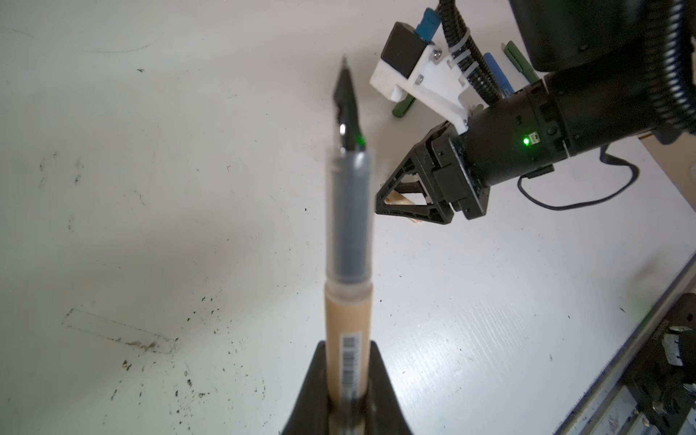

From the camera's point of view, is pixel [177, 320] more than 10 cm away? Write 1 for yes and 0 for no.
1
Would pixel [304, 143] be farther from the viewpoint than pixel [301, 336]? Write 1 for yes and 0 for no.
1
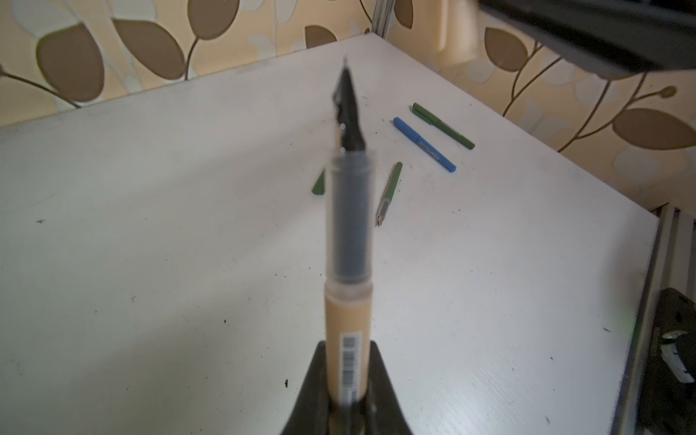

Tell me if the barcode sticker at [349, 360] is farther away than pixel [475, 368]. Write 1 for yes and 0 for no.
0
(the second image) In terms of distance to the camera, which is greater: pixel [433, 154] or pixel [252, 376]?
Pixel [433, 154] is further away.
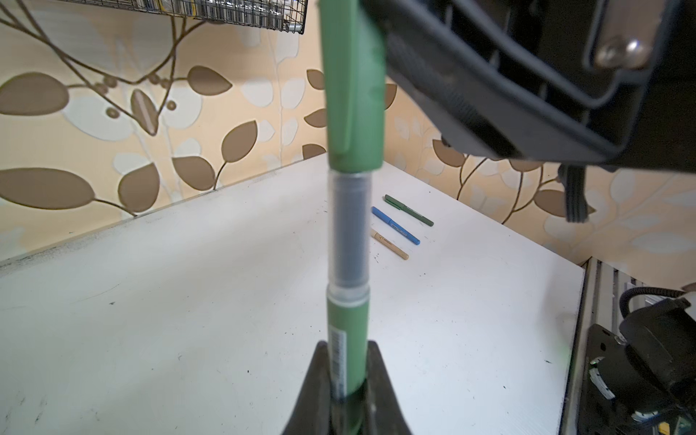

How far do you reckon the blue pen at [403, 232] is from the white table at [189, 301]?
~40.8 cm
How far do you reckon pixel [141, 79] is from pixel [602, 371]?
It's about 83.2 cm.
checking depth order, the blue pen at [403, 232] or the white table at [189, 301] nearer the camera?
the white table
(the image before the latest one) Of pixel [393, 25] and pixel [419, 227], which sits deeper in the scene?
Pixel [393, 25] is the farther one.
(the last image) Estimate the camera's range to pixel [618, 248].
It's roughly 52.6 cm from the lens.
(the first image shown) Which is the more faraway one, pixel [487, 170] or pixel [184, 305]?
Pixel [184, 305], it's more distant.
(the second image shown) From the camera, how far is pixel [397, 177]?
Estimated at 36.6 cm.
